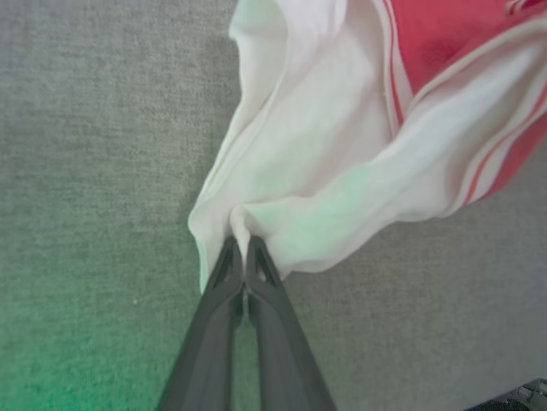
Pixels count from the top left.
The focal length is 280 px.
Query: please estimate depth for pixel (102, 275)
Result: ~8.3 centimetres
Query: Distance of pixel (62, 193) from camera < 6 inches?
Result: Yep
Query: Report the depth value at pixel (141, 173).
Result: ~8.9 centimetres
